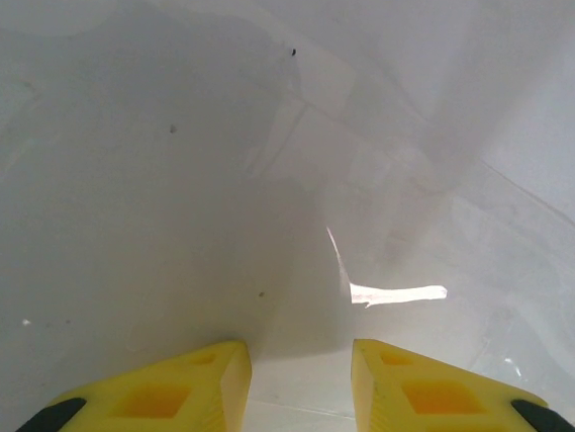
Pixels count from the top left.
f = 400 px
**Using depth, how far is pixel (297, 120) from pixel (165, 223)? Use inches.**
Approx. 1.3 in.

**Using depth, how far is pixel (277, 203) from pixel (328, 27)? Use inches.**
Approx. 1.4 in.

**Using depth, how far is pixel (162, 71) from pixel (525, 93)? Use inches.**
Approx. 3.2 in.

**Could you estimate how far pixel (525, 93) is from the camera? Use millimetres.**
Approx. 91 mm.

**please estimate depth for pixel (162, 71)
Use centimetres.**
Approx. 6.7 cm.

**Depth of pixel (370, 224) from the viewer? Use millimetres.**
Approx. 90 mm.

